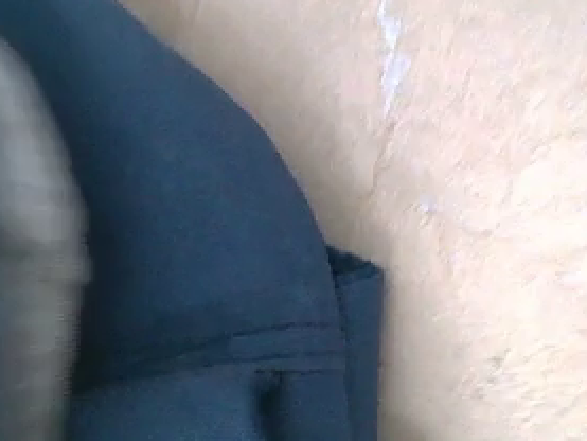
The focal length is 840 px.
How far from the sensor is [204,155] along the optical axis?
15.7 centimetres

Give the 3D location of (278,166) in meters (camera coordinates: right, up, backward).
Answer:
(-0.003, 0.010, -0.160)

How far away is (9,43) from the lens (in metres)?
0.17

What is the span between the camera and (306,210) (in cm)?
15.8

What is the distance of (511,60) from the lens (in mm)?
155

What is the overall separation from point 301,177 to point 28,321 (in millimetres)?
64

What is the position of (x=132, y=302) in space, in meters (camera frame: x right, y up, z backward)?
(-0.031, -0.015, -0.158)

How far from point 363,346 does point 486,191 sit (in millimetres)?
37

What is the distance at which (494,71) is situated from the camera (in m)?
0.16

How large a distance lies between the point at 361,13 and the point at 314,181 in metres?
0.04

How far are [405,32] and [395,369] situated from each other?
0.218 feet

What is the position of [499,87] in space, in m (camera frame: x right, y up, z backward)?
(0.038, 0.025, -0.156)

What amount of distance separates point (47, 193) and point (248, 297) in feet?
0.14

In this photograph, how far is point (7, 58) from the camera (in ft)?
0.53

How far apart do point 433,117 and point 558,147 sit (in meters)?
0.02

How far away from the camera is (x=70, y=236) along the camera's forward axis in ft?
0.51

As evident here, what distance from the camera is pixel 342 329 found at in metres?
0.15

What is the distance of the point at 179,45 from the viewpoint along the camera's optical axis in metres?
0.20
